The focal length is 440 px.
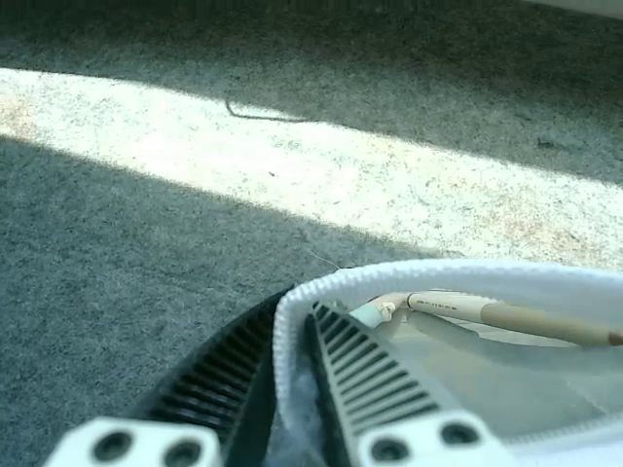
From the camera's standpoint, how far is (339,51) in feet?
1.162

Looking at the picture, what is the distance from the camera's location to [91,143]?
33.2 cm

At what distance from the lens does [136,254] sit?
30.5 cm

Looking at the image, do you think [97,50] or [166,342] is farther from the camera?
[97,50]

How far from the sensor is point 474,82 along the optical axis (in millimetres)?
345

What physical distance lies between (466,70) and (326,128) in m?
0.123

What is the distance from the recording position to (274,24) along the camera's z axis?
363 millimetres

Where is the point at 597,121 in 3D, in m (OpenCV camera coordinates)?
(0.217, -0.086, 0.334)

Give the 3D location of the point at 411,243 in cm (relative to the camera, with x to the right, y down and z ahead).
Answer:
(7.0, 0.6, 30.5)

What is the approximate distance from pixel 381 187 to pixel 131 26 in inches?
9.70

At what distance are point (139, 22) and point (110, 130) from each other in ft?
0.334

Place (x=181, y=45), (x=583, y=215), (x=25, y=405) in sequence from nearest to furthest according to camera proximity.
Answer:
(x=25, y=405) < (x=583, y=215) < (x=181, y=45)

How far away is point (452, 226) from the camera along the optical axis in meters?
0.309

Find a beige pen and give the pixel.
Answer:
(507, 312)

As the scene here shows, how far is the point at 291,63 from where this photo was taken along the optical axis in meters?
0.351

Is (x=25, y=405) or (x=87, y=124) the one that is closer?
(x=25, y=405)

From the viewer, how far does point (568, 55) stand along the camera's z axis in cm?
35.2

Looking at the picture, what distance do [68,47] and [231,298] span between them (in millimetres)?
252
